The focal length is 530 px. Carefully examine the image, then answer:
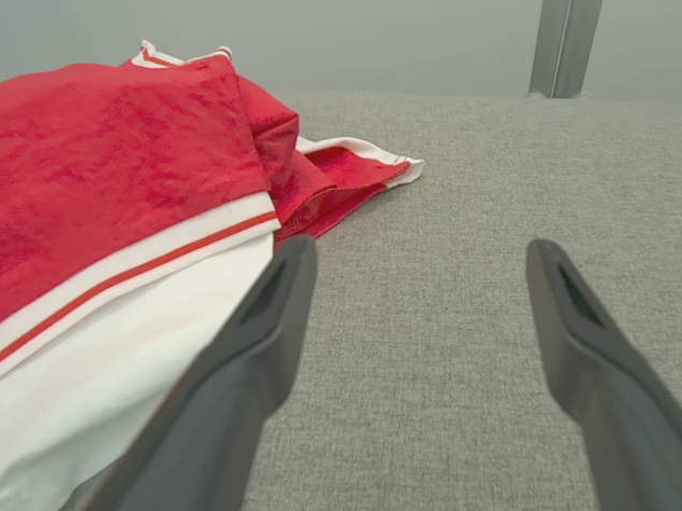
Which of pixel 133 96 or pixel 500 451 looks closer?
pixel 500 451

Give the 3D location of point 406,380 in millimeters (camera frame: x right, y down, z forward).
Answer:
(25, 47, 202)

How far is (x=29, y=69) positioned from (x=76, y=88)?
680mm

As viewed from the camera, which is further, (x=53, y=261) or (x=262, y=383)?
(x=53, y=261)

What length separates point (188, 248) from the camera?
225 mm

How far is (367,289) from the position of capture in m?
0.237

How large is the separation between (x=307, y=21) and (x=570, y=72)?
0.356 metres

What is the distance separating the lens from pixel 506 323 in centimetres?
21.5

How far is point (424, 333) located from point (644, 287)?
10.4 cm

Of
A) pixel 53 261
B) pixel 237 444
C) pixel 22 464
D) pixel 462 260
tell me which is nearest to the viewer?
pixel 237 444

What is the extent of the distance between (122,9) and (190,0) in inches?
3.82

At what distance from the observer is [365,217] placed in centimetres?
27.6

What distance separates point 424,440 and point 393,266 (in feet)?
0.282

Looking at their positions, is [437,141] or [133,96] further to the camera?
[437,141]

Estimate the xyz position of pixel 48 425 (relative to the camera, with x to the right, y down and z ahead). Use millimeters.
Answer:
(-88, 51, 172)

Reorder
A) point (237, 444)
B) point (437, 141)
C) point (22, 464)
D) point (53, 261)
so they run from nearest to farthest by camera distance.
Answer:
point (237, 444) → point (22, 464) → point (53, 261) → point (437, 141)

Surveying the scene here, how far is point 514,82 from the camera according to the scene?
0.687 m

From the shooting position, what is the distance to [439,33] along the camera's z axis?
2.168 ft

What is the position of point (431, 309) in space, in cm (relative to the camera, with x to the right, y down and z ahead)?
(3.9, 2.3, 22.5)

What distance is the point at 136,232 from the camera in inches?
8.73

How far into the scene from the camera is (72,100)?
9.00 inches

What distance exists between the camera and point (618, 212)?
0.863 ft

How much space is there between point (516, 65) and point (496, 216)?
0.490m
